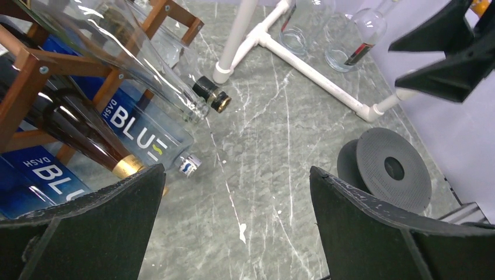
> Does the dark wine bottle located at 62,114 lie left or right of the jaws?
Left.
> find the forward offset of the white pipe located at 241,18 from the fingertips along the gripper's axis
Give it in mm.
336 millimetres.
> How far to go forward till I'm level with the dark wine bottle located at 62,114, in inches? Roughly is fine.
5 inches.
